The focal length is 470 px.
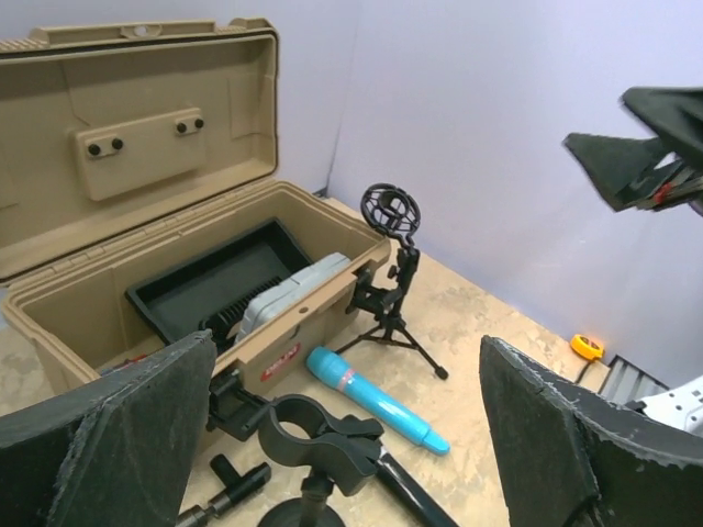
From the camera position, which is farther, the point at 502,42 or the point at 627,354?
the point at 627,354

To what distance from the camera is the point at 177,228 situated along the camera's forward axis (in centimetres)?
65.8

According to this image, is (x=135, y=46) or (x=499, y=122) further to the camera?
(x=499, y=122)

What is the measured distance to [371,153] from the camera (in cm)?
105.7

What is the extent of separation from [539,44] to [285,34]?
0.432 metres

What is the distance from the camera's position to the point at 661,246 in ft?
2.434

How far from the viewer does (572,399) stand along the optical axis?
0.301 feet

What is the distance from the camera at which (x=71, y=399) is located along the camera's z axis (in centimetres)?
9.5

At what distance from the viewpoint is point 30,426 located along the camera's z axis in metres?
0.079

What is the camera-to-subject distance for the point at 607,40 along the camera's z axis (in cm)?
69.0

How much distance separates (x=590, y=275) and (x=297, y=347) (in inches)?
21.55

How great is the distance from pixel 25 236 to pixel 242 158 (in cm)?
33.3

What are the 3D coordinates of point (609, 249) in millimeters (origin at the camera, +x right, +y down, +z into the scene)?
(449, -24, 799)

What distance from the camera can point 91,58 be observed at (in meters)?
0.519

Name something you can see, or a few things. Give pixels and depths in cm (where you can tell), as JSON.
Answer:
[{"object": "blue microphone", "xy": [375, 399], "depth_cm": 66.0}, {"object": "open tan case", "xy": [43, 318]}, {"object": "empty clip", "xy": [317, 438], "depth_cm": 36.6}, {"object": "yellow tape measure", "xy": [586, 346], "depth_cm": 84.2}]

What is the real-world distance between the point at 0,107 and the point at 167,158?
0.192 metres

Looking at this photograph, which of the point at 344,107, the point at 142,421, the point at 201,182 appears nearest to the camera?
the point at 142,421

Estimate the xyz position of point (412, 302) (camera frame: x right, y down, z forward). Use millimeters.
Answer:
(116, 74, 888)
